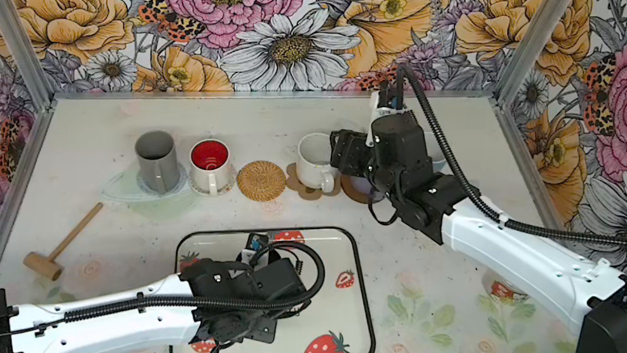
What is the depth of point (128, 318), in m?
0.480
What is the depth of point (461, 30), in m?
1.145
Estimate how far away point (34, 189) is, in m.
1.057
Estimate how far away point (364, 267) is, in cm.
94.4
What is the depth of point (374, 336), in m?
0.839
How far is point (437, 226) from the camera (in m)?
0.599
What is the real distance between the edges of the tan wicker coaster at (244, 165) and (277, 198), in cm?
10.9
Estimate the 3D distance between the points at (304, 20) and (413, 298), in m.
0.640
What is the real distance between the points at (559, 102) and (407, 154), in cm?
66.2
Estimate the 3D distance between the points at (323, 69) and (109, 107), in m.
0.559
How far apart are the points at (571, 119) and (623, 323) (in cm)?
73.5
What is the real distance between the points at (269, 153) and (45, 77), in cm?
61.4
